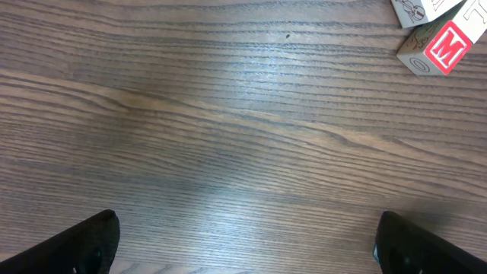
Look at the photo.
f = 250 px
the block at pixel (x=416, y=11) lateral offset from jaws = 0.133 meters to the right
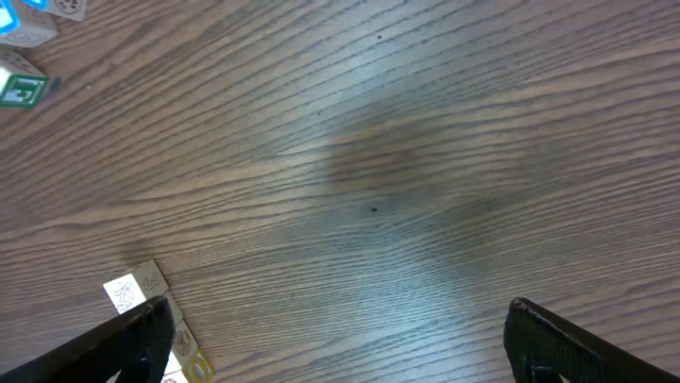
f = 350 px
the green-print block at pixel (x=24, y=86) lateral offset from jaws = 0.237 meters to the left
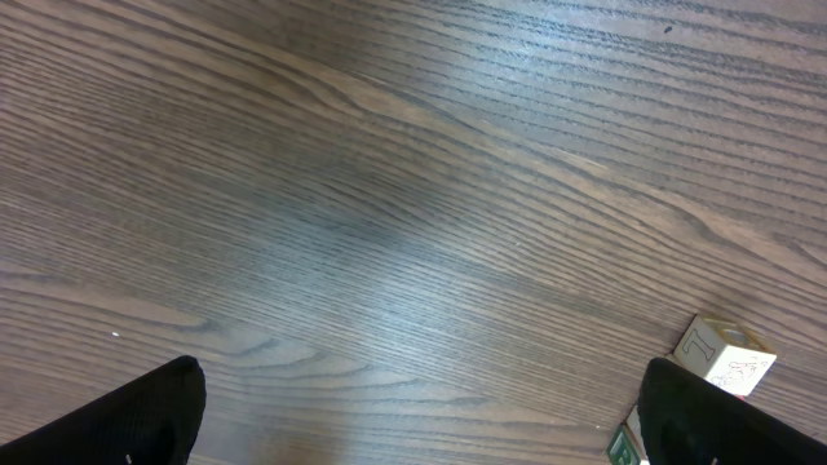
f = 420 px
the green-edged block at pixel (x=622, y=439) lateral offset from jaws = 0.140 meters to the right
